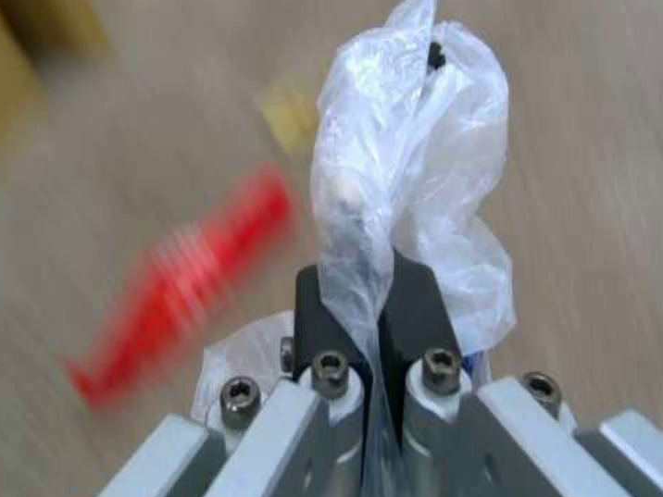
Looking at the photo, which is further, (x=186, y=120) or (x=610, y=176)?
(x=186, y=120)

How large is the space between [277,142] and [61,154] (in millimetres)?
298

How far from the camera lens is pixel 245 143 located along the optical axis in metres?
0.56

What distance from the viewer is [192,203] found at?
0.52 metres

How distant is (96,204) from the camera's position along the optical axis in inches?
20.90

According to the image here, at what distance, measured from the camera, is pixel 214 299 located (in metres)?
0.44

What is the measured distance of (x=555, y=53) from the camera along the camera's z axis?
0.55m

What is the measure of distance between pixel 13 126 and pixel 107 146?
0.551 feet

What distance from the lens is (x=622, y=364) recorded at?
36.2 centimetres

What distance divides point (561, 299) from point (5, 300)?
0.56 meters

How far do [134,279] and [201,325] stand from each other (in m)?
0.10

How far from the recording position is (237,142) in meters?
0.56

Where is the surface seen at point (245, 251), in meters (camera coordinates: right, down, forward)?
(-0.086, 0.002, 0.448)

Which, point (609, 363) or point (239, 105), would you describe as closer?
point (609, 363)

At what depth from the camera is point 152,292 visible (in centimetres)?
41.9

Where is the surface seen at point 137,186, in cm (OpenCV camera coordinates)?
(-23.7, -5.7, 54.0)

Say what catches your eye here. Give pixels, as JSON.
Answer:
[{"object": "crumpled clear plastic scrap", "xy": [407, 155]}]

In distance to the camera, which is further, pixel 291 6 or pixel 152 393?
pixel 291 6
